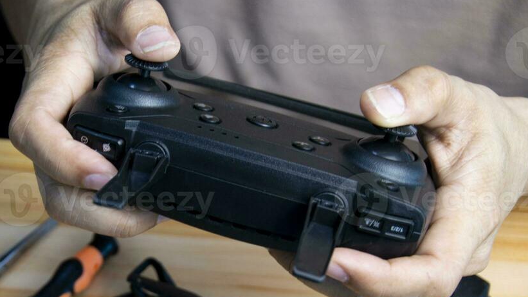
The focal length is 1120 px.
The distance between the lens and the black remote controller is forty-one centimetres.
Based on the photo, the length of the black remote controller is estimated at fourteen centimetres.
